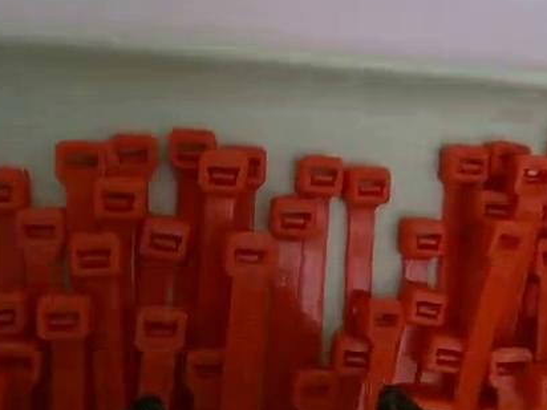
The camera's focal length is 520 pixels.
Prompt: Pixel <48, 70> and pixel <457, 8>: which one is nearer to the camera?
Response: pixel <48, 70>

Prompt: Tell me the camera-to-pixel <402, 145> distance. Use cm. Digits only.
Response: 11.2

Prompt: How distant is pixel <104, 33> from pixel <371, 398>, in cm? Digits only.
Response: 9.2

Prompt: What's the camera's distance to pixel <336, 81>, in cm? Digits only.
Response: 10.9

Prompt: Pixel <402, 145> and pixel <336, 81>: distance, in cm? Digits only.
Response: 2.0

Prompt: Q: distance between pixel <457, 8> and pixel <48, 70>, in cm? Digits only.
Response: 8.9

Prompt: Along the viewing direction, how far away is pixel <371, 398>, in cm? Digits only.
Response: 10.4

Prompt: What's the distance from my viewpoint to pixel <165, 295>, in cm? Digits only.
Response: 10.0

